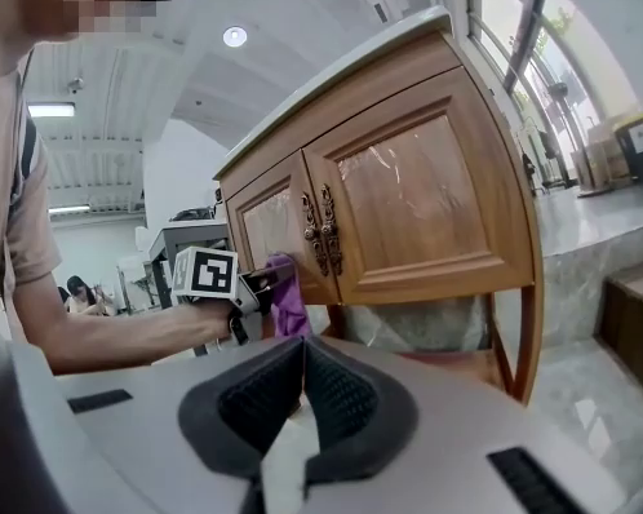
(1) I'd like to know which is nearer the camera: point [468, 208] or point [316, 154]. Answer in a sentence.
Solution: Point [468, 208] is the nearer one.
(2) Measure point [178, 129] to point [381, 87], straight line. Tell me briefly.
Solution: Just about 4881 mm.
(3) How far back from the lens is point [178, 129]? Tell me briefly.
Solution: Around 3028 mm.
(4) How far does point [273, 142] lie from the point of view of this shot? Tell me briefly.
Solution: 343 mm.
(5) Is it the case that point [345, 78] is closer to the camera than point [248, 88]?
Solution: yes
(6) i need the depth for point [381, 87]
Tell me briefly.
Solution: Somewhere near 219 mm.
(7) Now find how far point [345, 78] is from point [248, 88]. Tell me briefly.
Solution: Approximately 7490 mm.
